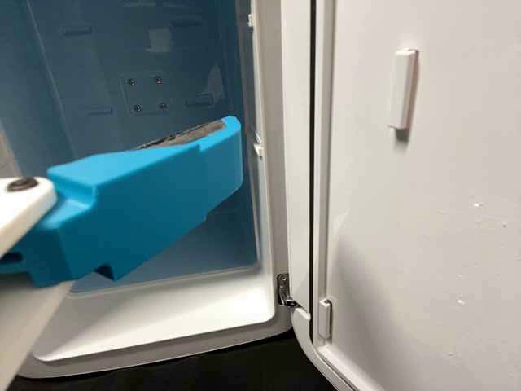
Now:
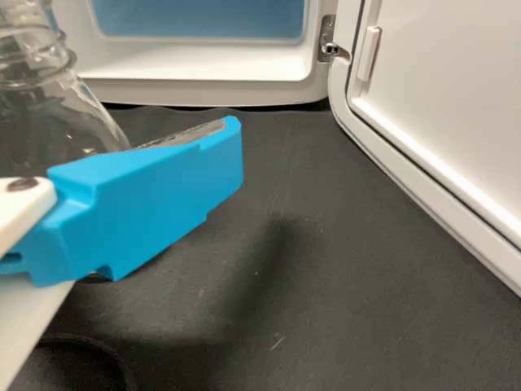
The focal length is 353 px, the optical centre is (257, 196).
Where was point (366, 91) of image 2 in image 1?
[330, 342]
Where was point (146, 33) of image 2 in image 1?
[112, 284]
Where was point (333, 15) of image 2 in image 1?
[286, 273]
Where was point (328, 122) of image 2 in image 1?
[299, 356]
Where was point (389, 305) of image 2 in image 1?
out of view
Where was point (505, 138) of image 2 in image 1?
out of view
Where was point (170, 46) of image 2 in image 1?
[138, 295]
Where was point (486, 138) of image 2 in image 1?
out of view
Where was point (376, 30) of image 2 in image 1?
[327, 304]
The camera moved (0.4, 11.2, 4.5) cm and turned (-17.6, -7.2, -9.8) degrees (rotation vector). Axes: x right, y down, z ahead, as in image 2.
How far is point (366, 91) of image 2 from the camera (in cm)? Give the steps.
Same point in image 1: (330, 342)
Lens distortion: small
With the camera's turn undone = (330, 342) rotated by (17.6, 7.2, 9.8) degrees = (354, 242)
Disparity in y = 242 - 91 = 151 px
Pixels from centre = 242 - 196 = 46 px
Depth = (focal length * move down - pixels from centre * move ahead) / disparity = (353 * 11.2 - 46 * 4.5) / 151 = (3953.6 - 207) / 151 = 3746.6 / 151 = 24.8 cm
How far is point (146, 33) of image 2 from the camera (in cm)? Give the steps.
Same point in image 1: (112, 284)
Lens distortion: small
With the camera's turn undone = (112, 284) rotated by (17.6, 7.2, 9.8) degrees = (161, 152)
Disparity in y = 152 - 33 = 119 px
Pixels from centre = 152 - 196 = -44 px
Depth = (focal length * move down - pixels from centre * move ahead) / disparity = (353 * 11.2 - (-44) * 4.5) / 119 = (3953.6 - (-198)) / 119 = 4151.6 / 119 = 34.9 cm
